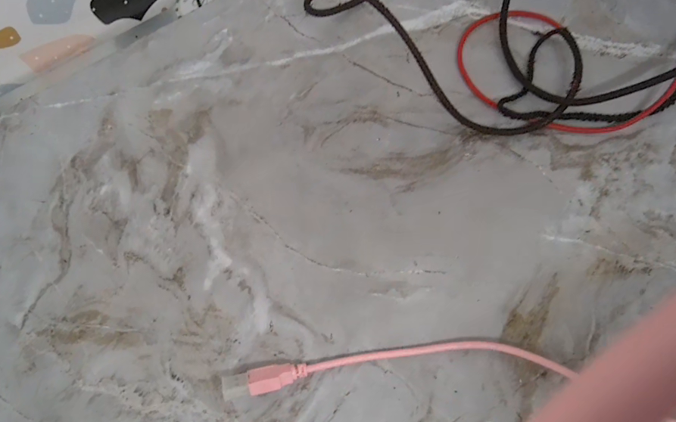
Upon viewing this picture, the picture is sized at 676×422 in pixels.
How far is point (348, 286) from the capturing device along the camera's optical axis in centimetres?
31.3

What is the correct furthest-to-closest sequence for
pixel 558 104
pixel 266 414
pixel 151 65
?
pixel 151 65 > pixel 558 104 > pixel 266 414

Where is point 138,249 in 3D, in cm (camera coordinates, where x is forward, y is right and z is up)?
(33.7, -13.5, -2.6)

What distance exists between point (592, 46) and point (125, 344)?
0.358 m

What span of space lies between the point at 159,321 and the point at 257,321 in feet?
0.211

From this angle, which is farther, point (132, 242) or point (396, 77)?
point (396, 77)

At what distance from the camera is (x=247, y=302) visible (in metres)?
0.314

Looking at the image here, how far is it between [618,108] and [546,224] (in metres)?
0.090

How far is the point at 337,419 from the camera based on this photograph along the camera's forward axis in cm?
27.9

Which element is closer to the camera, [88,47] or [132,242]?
[132,242]

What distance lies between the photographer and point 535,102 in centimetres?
35.6

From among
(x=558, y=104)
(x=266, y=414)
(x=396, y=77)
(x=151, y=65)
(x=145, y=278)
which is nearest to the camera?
(x=266, y=414)

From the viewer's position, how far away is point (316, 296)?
0.312m

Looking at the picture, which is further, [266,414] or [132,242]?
[132,242]

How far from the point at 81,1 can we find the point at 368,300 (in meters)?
0.315

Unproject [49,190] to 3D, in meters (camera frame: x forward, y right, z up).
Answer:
(0.363, -0.208, 0.011)

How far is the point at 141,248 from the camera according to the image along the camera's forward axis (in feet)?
1.105

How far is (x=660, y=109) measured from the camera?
0.344 metres

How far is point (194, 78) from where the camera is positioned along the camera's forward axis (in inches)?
15.50

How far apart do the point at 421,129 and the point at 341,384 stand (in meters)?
0.167

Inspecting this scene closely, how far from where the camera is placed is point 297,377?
29.1 centimetres

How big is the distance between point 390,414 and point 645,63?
27.1cm

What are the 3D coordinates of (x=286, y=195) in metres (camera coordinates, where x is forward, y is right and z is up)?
(0.344, -0.035, 0.007)
